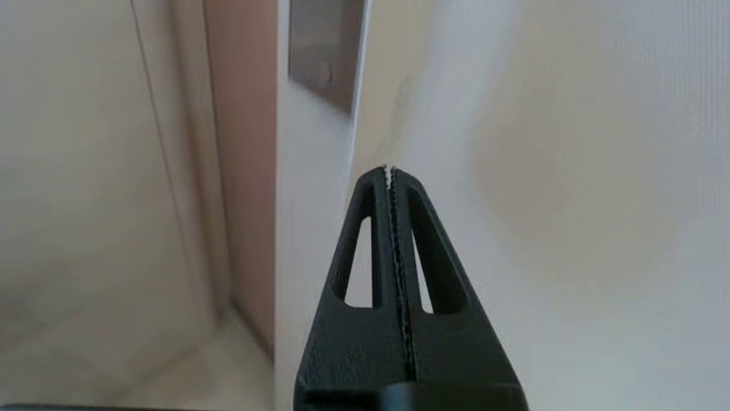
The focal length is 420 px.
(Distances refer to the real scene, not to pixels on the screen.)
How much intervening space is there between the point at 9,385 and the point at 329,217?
0.688 m

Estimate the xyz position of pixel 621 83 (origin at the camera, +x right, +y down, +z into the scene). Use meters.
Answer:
(0.092, -0.044, 0.154)

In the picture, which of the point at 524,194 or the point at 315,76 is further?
the point at 315,76

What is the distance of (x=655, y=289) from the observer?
0.588 feet

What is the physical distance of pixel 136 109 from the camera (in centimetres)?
55.5

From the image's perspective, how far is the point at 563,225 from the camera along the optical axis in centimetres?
19.6

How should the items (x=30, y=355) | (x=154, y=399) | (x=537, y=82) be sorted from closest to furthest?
(x=537, y=82), (x=30, y=355), (x=154, y=399)

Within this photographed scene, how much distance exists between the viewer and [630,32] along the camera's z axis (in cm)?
14.6

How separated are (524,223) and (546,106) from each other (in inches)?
2.37

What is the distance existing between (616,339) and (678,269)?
51 millimetres

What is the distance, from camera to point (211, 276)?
0.903 metres

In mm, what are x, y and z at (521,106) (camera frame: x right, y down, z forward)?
(67, -43, 185)

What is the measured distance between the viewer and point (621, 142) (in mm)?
163

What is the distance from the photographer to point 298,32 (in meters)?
0.247

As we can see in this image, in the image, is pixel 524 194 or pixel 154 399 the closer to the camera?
pixel 524 194

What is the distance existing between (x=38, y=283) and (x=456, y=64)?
67.8 centimetres

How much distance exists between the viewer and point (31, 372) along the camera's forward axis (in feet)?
2.205

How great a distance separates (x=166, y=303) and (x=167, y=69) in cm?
46.1

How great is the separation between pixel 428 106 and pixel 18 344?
2.458 ft

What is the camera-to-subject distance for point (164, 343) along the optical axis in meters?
0.875

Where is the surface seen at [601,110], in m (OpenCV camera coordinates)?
(0.089, -0.036, 0.163)

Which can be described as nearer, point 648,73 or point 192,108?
point 648,73

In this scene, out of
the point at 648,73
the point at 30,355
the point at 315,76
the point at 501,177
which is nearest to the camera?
the point at 648,73
